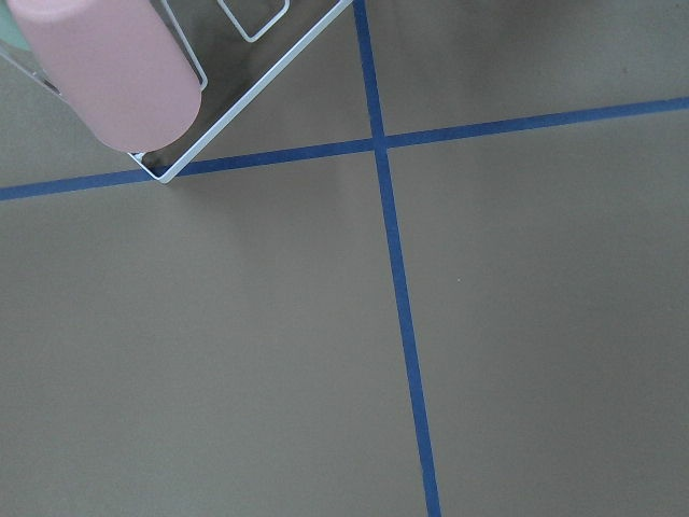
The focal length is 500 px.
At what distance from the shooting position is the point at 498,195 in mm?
396

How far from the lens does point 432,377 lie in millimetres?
387

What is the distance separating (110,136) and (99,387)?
0.19 metres

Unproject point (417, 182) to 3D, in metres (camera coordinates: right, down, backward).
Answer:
(0.057, -0.062, -0.396)

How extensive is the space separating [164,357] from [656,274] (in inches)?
15.32

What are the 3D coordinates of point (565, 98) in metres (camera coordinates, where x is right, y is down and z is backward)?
(0.177, -0.131, -0.401)

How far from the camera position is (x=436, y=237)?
394 mm

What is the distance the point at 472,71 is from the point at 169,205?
0.861 ft

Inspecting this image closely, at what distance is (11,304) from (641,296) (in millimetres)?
490

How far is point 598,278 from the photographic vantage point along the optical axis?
393mm

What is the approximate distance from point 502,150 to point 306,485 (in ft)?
0.99

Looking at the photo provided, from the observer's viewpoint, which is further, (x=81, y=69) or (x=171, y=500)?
(x=171, y=500)

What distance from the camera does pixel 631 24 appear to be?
15.93 inches

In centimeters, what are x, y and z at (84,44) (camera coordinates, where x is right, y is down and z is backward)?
(-13.1, -10.9, -25.2)

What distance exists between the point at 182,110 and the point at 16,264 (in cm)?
19.3

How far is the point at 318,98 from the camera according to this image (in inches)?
15.69

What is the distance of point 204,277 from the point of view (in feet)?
1.28

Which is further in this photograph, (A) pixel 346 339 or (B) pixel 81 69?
(A) pixel 346 339

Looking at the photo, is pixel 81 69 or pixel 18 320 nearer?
pixel 81 69

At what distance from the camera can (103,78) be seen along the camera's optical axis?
0.27 m

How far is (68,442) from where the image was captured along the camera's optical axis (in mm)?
380
